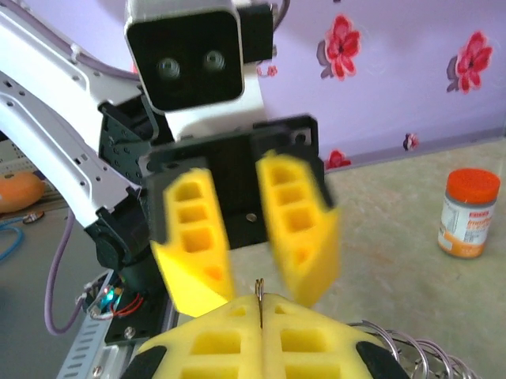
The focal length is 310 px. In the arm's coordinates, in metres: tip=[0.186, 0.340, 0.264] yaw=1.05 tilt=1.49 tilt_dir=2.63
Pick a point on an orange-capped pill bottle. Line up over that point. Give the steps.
Orange-capped pill bottle: pixel (470, 213)
Spot straight below the gripper: below the picture
Offset right in the picture ≈ 0.225 m
Offset up in the picture ≈ 0.233 m
Picture right, in the arm's axes = (cos(yaw), sin(yaw)) = (cos(1.05), sin(1.05)) = (0.498, 0.867)
Picture up, in the arm's axes = (-sin(yaw), cos(yaw)) = (-0.867, 0.498)
Move = offset right × picture right + offset up × picture up = 0.225 × (0.498, 0.867) + 0.233 × (-0.867, 0.498) = (-0.090, 0.311) m
Goal = tip + move = (0.186, 0.340) + (-0.090, 0.311) = (0.096, 0.651) m
Distance to move = √((-0.090)² + 0.311²) = 0.324 m
Lined up already (within 0.02 m)? 0.324 ≥ 0.02, so no
